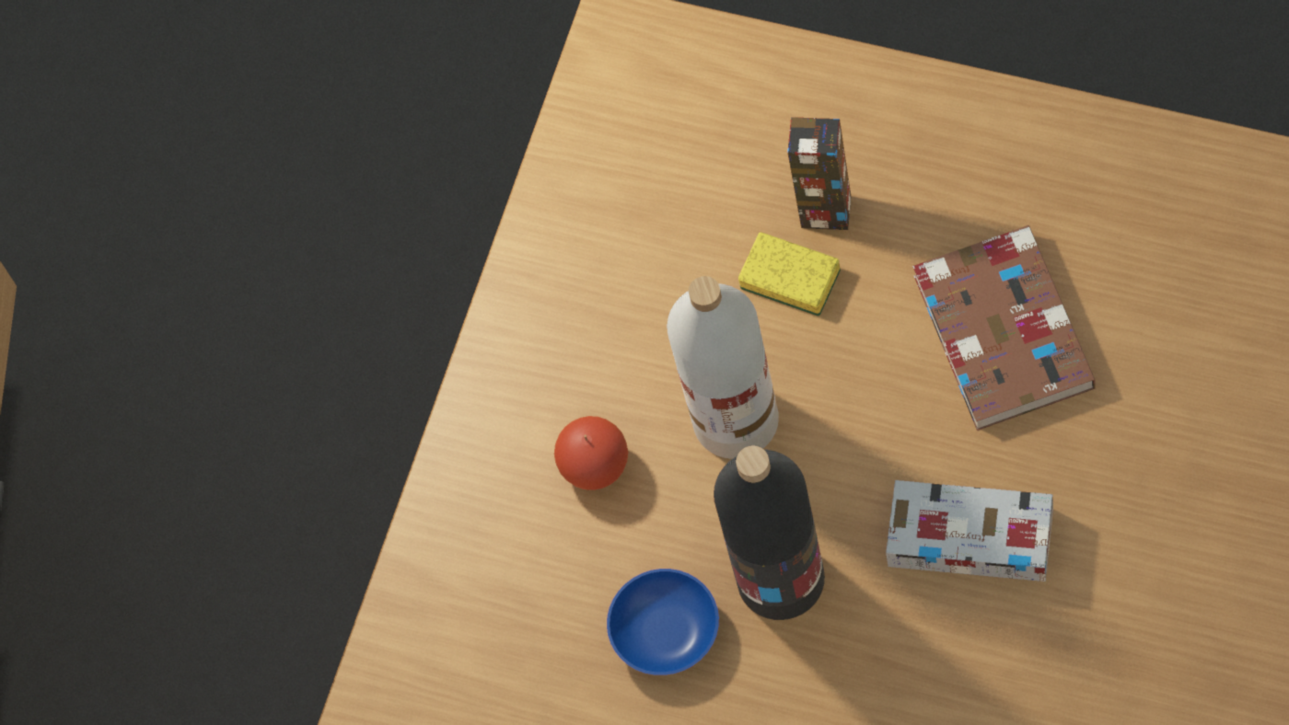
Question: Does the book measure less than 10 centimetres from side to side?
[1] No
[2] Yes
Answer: 1

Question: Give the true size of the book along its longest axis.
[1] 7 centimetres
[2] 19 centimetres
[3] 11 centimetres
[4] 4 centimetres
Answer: 2

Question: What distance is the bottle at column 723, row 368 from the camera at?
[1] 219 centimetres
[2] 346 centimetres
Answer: 2

